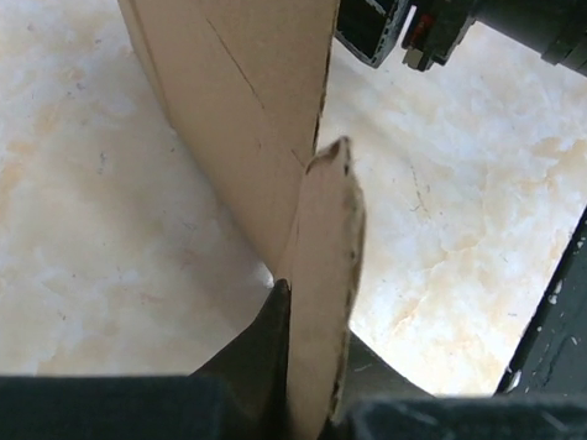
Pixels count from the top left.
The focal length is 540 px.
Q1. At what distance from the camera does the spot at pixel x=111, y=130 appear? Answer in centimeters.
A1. Approximately 26.1 centimeters.

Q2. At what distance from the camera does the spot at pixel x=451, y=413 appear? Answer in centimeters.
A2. Approximately 3.3 centimeters.

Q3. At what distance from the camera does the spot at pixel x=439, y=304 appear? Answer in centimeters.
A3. Approximately 28.8 centimeters.

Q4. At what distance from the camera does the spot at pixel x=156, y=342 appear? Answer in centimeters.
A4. Approximately 23.7 centimeters.

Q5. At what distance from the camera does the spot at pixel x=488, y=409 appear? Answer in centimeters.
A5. Approximately 3.3 centimeters.

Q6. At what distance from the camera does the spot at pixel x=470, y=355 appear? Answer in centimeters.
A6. Approximately 28.5 centimeters.

